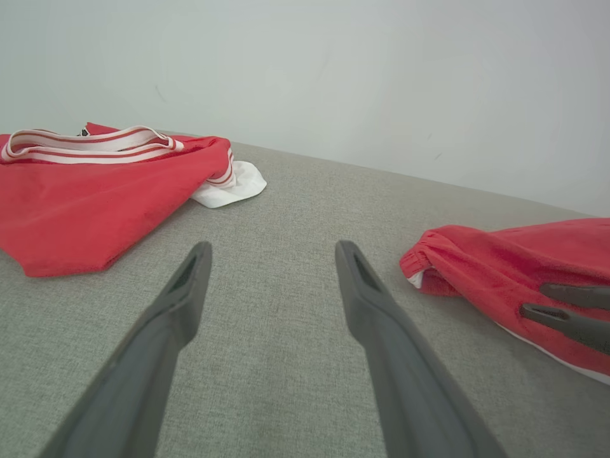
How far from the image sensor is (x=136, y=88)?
2.002ft

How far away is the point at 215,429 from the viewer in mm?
160

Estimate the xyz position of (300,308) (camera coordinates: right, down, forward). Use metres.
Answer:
(-0.003, 0.058, 0.225)

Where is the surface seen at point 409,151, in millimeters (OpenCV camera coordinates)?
(212, -157, 662)

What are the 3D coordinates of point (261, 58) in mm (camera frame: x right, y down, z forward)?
(-81, -317, 582)

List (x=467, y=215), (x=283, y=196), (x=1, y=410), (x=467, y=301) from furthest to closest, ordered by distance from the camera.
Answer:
(x=467, y=215) → (x=283, y=196) → (x=467, y=301) → (x=1, y=410)

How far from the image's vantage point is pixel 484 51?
0.572m

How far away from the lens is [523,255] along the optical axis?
25.5 centimetres

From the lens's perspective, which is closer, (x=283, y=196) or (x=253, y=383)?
(x=253, y=383)

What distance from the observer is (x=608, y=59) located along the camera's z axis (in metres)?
0.570

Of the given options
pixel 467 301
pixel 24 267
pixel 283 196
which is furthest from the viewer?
pixel 283 196

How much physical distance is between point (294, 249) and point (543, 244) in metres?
0.210

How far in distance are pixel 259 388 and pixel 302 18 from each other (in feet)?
1.948

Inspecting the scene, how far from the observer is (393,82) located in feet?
1.966

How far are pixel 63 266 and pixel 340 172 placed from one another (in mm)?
346

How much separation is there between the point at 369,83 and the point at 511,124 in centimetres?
28.4

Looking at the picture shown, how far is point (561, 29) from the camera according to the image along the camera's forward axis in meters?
0.552

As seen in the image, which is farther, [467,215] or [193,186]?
[467,215]

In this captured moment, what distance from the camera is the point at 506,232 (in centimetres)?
29.7

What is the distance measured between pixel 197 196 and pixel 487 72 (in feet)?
1.883

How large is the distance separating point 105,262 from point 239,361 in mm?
123

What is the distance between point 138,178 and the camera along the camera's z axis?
0.886ft

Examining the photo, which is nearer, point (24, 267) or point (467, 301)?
point (24, 267)
